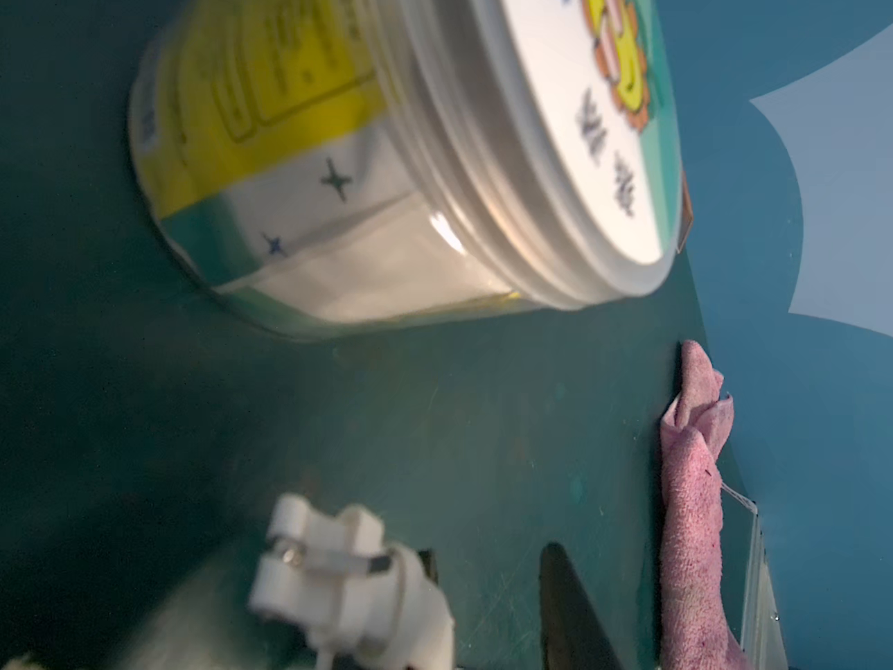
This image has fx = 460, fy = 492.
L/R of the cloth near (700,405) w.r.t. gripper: right
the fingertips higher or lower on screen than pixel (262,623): higher
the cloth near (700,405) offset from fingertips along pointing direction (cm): 24.7
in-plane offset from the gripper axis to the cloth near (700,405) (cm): 17.7 right, 16.9 down
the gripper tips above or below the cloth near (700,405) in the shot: below
